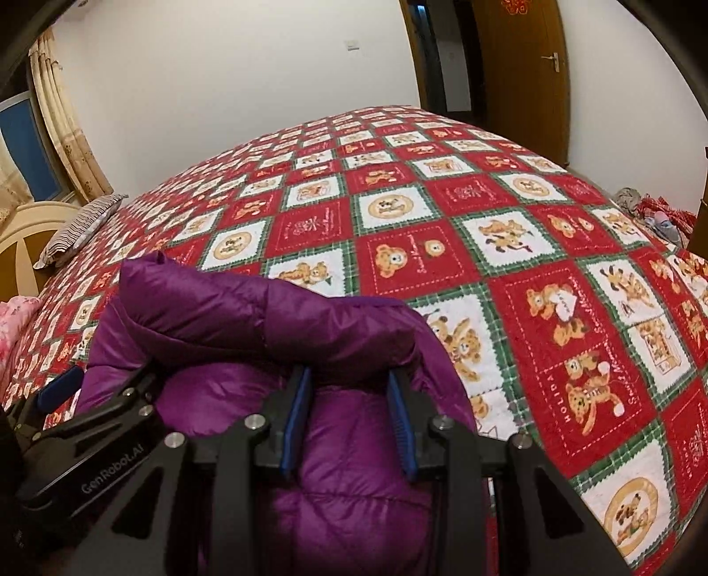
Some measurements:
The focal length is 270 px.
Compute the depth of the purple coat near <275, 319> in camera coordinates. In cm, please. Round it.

about 10 cm

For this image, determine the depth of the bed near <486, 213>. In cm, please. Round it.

about 24 cm

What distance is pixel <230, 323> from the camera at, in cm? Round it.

about 10 cm

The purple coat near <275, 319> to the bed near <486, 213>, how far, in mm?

about 244 mm

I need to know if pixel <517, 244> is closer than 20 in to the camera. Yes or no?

yes

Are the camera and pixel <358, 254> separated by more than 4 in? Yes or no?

yes

